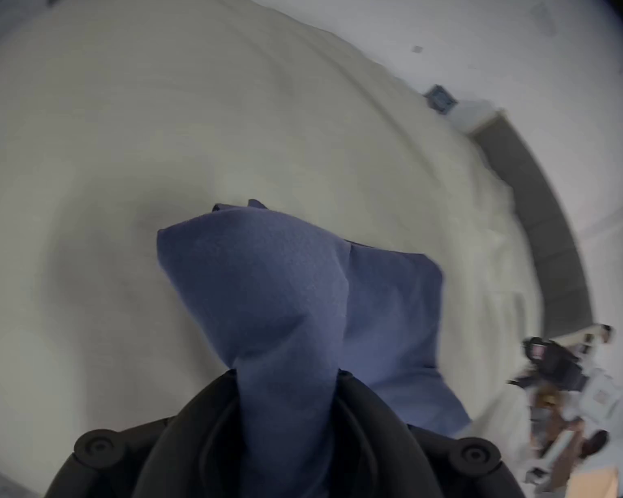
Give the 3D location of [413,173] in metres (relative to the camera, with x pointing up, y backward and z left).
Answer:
(0.125, -0.343, -0.166)

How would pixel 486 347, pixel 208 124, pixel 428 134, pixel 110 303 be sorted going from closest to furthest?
pixel 110 303 → pixel 208 124 → pixel 486 347 → pixel 428 134

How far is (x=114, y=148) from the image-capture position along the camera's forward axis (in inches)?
4.89

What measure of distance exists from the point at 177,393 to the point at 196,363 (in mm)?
23

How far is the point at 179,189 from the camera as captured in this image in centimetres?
14.4

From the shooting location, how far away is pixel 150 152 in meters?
0.140

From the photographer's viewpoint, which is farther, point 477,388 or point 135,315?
point 477,388

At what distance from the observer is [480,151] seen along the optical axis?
3.202ft

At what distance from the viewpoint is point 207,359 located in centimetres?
11.8

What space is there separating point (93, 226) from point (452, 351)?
0.389 meters

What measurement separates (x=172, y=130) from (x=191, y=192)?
0.068m

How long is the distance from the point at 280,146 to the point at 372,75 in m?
0.558

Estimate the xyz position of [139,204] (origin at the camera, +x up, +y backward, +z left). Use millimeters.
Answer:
(33, -125, 115)

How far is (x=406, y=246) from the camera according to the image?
0.257m

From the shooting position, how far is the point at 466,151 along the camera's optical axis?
787mm

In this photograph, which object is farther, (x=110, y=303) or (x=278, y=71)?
(x=278, y=71)

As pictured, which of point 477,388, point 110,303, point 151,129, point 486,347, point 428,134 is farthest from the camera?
point 428,134

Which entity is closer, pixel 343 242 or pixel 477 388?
pixel 343 242

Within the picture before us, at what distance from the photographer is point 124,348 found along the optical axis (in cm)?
9.4

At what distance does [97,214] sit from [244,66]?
0.263 meters

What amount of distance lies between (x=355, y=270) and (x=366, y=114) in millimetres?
290

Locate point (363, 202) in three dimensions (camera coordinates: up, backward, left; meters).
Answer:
(0.050, -0.242, -0.056)

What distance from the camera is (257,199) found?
17.4 cm
